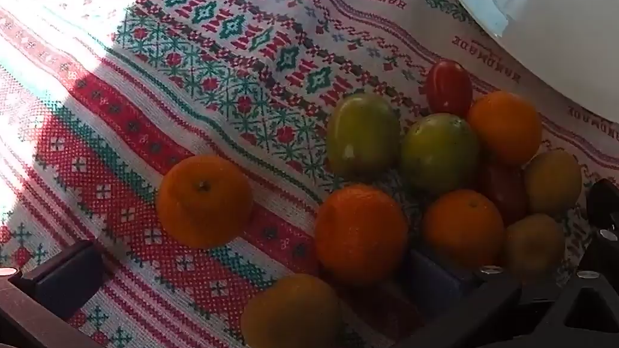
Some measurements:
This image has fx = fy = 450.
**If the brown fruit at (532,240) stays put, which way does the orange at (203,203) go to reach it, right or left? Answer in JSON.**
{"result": "right"}

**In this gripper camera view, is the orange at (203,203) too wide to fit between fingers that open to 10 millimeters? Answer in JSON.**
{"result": true}

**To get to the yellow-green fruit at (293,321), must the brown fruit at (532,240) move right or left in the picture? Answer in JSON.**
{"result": "left"}

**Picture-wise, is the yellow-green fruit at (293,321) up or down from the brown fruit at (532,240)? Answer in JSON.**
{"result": "down"}

